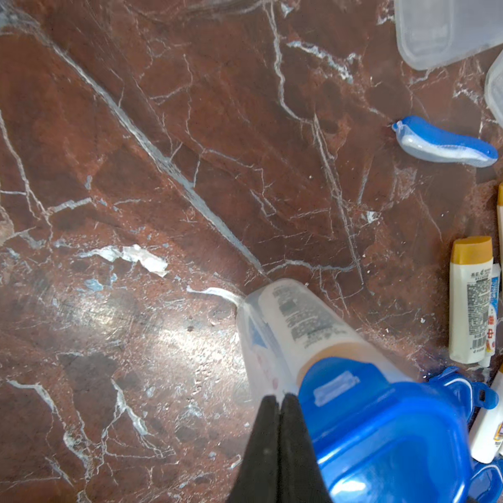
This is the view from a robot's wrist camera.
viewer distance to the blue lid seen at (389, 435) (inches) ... 3.8
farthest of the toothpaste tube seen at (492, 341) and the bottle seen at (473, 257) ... toothpaste tube
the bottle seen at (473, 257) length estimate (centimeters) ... 12.0
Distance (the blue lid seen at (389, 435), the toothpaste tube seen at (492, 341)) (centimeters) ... 28.3
